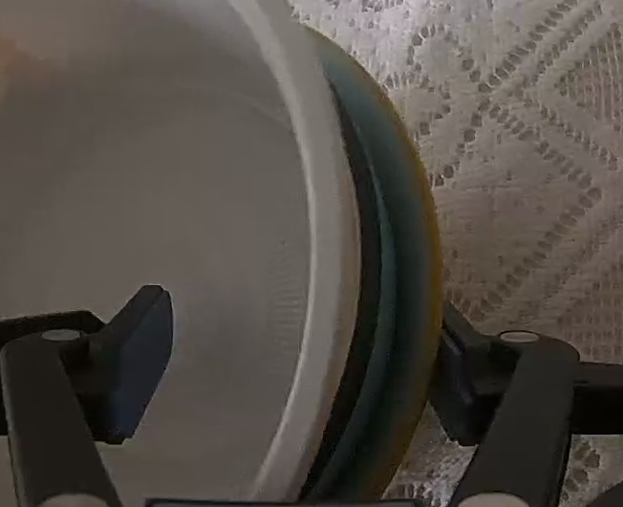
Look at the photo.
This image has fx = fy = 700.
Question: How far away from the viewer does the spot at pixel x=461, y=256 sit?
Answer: 7.9 inches

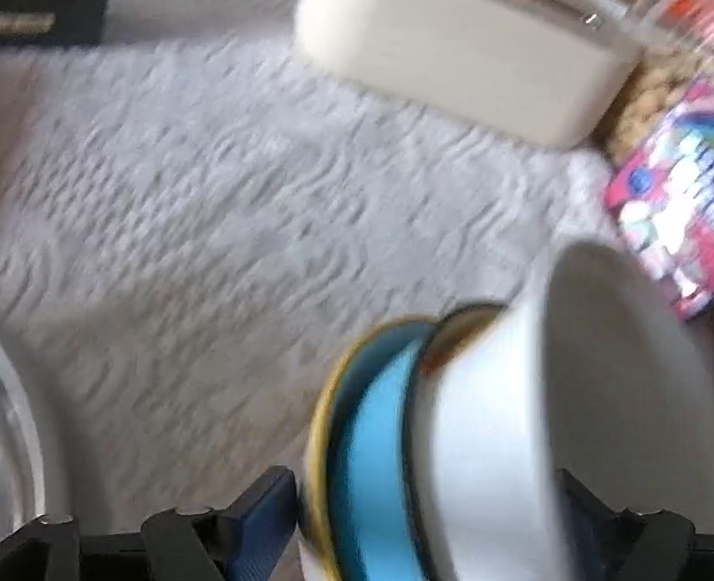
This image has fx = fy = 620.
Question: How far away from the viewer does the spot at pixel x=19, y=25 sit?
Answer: 13.0 inches

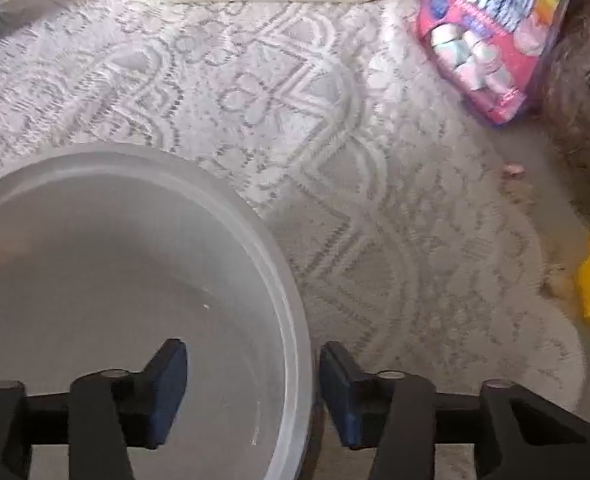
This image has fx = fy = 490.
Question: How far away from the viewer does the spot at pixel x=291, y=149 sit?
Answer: 12.5 inches

